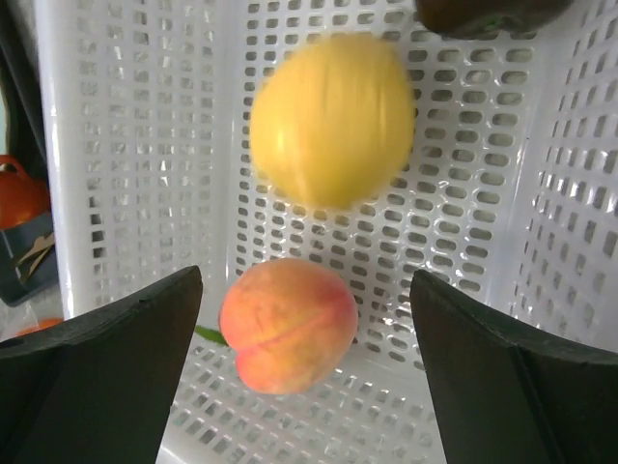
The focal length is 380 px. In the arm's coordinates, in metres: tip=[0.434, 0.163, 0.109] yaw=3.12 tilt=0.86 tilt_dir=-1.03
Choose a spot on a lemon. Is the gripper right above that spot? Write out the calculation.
Lemon: pixel (333, 121)
Spot straight below the gripper: (386, 240)
Offset right in the picture ≈ 0.003 m
Offset up in the picture ≈ 0.061 m
Picture right, in the arm's axes = (cos(yaw), sin(yaw)) = (cos(3.12), sin(3.12)) = (-1.000, 0.022)
Picture up, in the arm's axes = (-sin(yaw), cos(yaw)) = (-0.022, -1.000)
Move = offset right * picture right + offset up * picture up = 0.003 * (-1.000, 0.022) + 0.061 * (-0.022, -1.000) = (-0.004, -0.061) m
Target = tip + move = (0.434, 0.163) + (-0.004, -0.061) = (0.430, 0.102) m
Length of the move = sqrt((-0.004)^2 + (-0.061)^2) = 0.061 m
Lined up (within 0.02 m)? 0.061 >= 0.02, so no
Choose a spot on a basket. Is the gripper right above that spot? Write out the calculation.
Basket: pixel (125, 116)
Spot straight below the gripper: (386, 240)
Offset right in the picture ≈ -0.134 m
Offset up in the picture ≈ 0.071 m
Picture right, in the arm's axes = (cos(yaw), sin(yaw)) = (cos(3.12), sin(3.12)) = (-1.000, 0.022)
Picture up, in the arm's axes = (-sin(yaw), cos(yaw)) = (-0.022, -1.000)
Move = offset right * picture right + offset up * picture up = -0.134 * (-1.000, 0.022) + 0.071 * (-0.022, -1.000) = (0.132, -0.074) m
Target = tip + move = (0.434, 0.163) + (0.132, -0.074) = (0.566, 0.089) m
Length of the move = sqrt(0.132^2 + (-0.074)^2) = 0.151 m
Lined up (within 0.02 m)? 0.151 >= 0.02, so no
